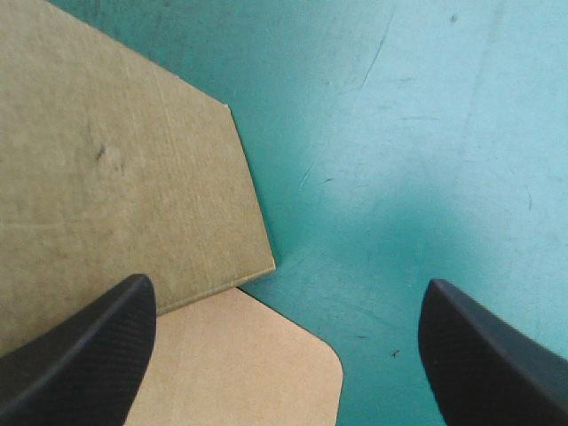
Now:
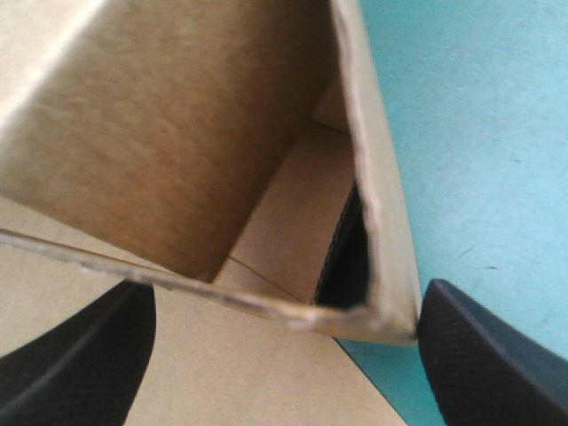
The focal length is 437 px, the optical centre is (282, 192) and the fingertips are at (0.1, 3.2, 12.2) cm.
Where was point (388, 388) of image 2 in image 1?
[275, 302]
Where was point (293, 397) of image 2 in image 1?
[211, 338]
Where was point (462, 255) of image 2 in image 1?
[304, 177]
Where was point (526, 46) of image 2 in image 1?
out of view
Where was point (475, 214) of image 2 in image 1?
[305, 139]
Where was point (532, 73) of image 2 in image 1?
out of view
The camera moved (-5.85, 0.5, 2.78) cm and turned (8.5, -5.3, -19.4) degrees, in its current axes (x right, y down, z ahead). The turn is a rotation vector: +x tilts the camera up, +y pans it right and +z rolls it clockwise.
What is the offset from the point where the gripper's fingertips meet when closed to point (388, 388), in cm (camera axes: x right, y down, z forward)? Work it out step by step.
Match in image 1: (275, 302)
Lens distortion: small
Corrected for the turn = (275, 302) rotated by (-8.5, 5.3, 19.4) degrees = (266, 371)
Shift in x = 266 - 388 = -122 px
Pixels from centre = 266 - 282 = -16 px
Depth = (focal length * move right - pixels from centre * move ahead) / shift = (437 * (-5.85) - (-16) * 2.78) / (-122) = (-2556.45 - (-44.48)) / (-122) = -2511.97 / (-122) = 20.6 cm
Right of the camera = (x - centre x) * depth / focal length = (388 - 282) * 20.6 / 437 = 5.0 cm
Down from the camera = (y - centre y) * depth / focal length = (388 - 192) * 20.6 / 437 = 9.2 cm
Offset = (right, down, depth) - fingertips = (5.0, 9.2, 20.6) - (0.1, 3.2, 12.2) = (4.9, 6.0, 8.4) cm
Is that point where the fingertips would close? no
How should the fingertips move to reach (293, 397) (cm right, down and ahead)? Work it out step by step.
Match in image 1: (211, 338)
Lens distortion: small
Corrected for the turn = (211, 338) rotated by (-8.5, 5.3, 19.4) degrees = (191, 383)
Shift in x = 191 - 293 = -102 px
Pixels from centre = 191 - 282 = -91 px
Depth = (focal length * move right - pixels from centre * move ahead) / shift = (437 * (-5.85) - (-91) * 2.78) / (-102) = (-2556.45 - (-252.98)) / (-102) = -2303.47 / (-102) = 22.6 cm
Right of the camera = (x - centre x) * depth / focal length = (293 - 282) * 22.6 / 437 = 0.6 cm
Down from the camera = (y - centre y) * depth / focal length = (397 - 192) * 22.6 / 437 = 10.6 cm
Offset = (right, down, depth) - fingertips = (0.6, 10.6, 22.6) - (0.1, 3.2, 12.2) = (0.5, 7.4, 10.4) cm
Is that point where the fingertips would close? no
